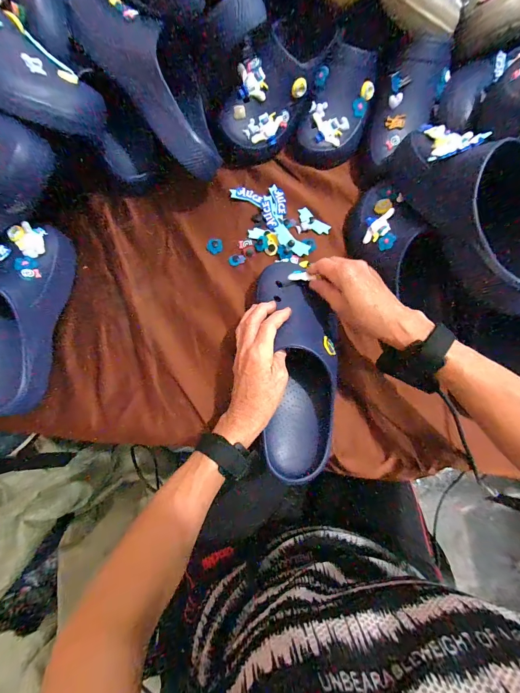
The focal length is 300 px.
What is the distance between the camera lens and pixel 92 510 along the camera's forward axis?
0.810 metres

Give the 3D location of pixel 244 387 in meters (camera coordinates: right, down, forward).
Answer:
(-0.017, 0.046, 0.341)

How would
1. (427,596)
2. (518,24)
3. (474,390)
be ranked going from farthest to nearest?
(518,24), (474,390), (427,596)

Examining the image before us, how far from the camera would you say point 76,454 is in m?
0.800

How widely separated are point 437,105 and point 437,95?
0.015m

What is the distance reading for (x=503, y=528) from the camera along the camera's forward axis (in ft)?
2.985

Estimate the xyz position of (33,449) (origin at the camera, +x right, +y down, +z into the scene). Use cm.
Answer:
(-54.4, 24.6, 72.1)

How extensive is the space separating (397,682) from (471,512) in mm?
1023

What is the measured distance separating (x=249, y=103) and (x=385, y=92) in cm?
20.9

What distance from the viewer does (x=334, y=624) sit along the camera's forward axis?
208 mm

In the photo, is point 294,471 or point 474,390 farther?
point 294,471

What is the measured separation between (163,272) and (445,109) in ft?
1.648

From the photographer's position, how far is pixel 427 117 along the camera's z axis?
45.4 centimetres

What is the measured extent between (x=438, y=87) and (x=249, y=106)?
0.929 ft

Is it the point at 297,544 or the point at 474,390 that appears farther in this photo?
the point at 297,544

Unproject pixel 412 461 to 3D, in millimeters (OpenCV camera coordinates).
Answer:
(204, 155, 403)

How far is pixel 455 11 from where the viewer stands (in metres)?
0.402

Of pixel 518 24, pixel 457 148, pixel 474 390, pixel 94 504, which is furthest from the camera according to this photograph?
pixel 94 504

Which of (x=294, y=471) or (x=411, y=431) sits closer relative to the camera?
(x=294, y=471)

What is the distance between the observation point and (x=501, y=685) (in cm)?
16.2

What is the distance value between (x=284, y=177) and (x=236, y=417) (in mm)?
420

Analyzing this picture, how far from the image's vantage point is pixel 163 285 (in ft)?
1.569

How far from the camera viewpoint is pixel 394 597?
22.9 centimetres
